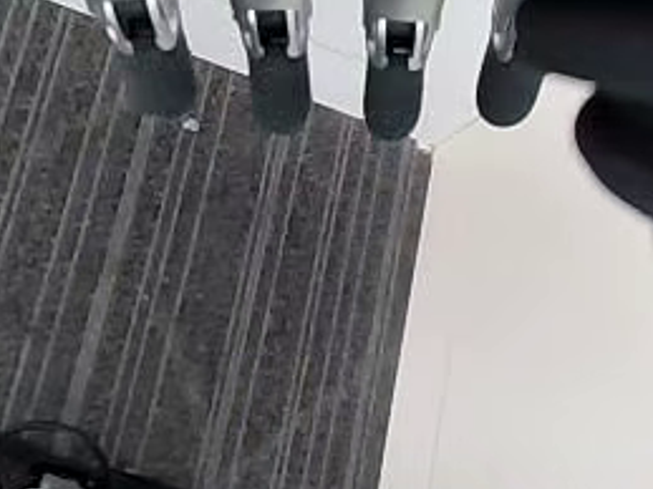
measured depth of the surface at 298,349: 27.2 inches
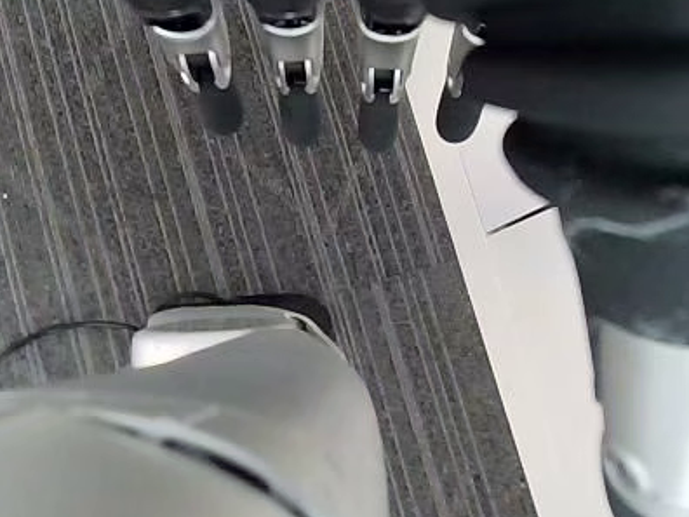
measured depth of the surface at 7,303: 23.2 inches
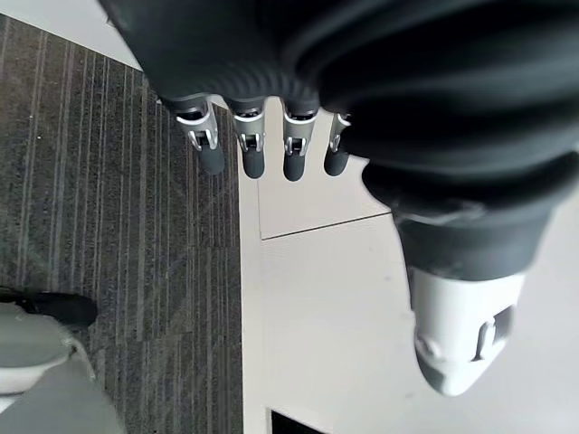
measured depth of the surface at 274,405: 26.6 inches
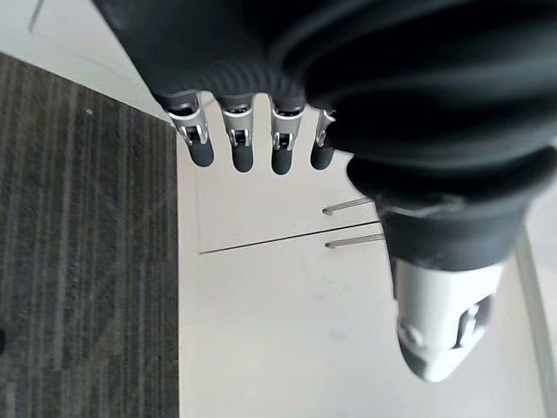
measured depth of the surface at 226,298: 25.1 inches
